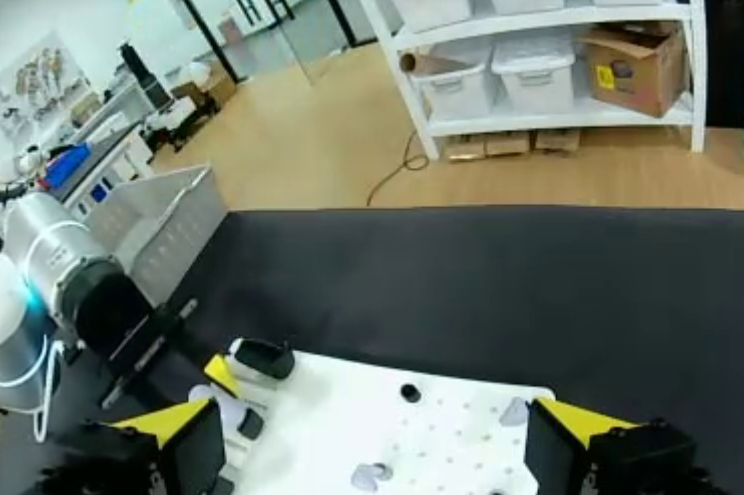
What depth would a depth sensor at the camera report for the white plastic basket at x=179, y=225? 51.7cm
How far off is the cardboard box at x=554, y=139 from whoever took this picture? 155.8cm
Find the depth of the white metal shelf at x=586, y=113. 139.7cm
